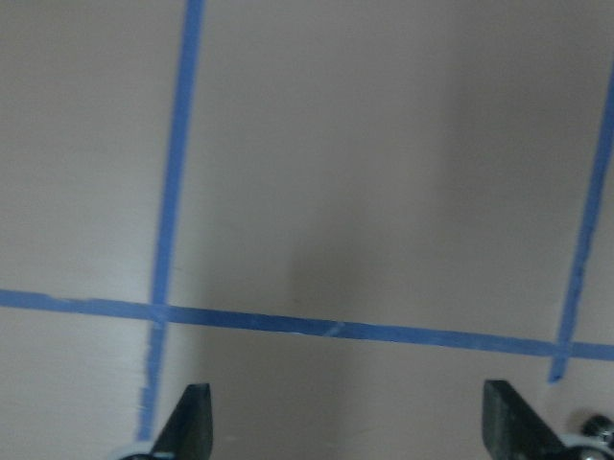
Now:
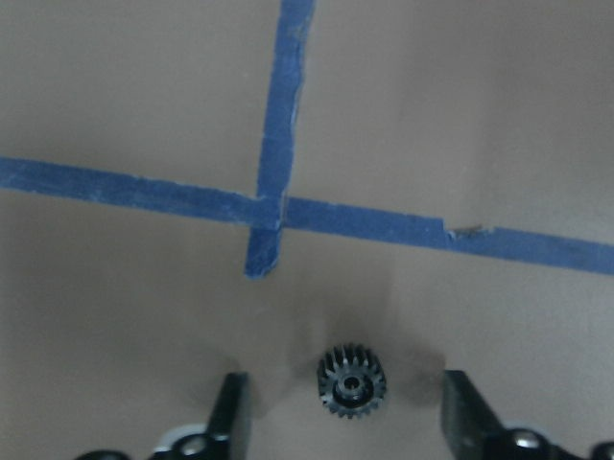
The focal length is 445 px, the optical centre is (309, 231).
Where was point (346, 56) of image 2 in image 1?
out of view
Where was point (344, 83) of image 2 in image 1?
out of view
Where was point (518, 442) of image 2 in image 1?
on the gripper
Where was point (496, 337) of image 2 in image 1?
out of view
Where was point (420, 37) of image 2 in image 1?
out of view
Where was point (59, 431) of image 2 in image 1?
out of view
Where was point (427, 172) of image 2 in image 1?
out of view
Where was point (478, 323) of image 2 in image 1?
out of view
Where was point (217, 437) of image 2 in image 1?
on the gripper
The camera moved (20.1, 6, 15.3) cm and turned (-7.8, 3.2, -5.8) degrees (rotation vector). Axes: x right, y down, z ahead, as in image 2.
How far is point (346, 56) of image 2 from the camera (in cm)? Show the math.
In image 1: out of view, so can't triangulate
Depth by eye ≈ 12.9 cm
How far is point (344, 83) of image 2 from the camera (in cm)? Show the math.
In image 1: out of view, so can't triangulate
Depth by eye ≈ 13.1 cm
